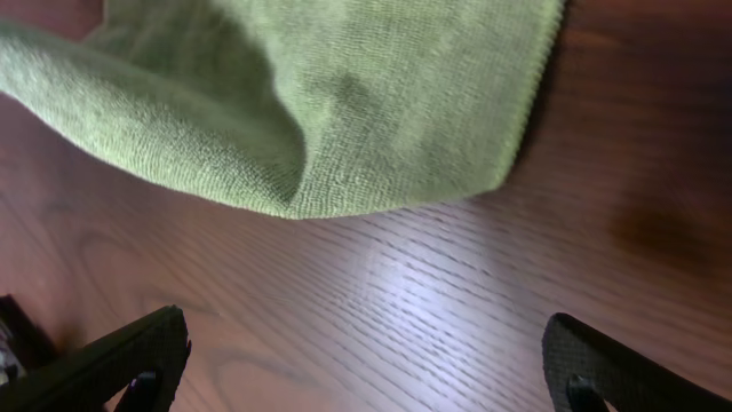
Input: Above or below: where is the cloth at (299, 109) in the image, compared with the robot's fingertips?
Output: In the image, the cloth at (299, 109) is above the robot's fingertips.
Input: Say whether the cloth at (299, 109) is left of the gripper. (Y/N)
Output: Y.
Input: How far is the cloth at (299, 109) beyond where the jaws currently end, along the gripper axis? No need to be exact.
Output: Roughly 0.09 m ahead of the tips.
